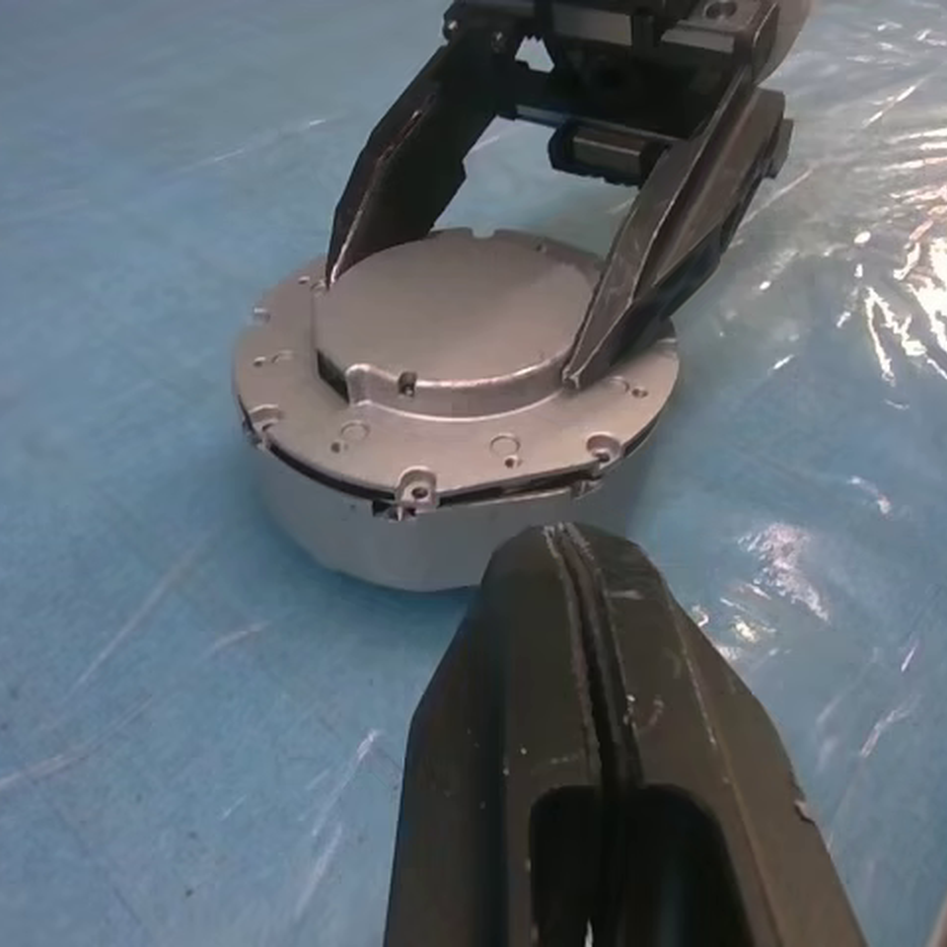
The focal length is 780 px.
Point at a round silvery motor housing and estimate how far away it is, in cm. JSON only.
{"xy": [417, 429], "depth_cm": 14.8}
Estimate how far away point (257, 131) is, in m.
0.359
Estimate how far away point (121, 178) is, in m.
0.327
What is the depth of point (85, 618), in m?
0.185
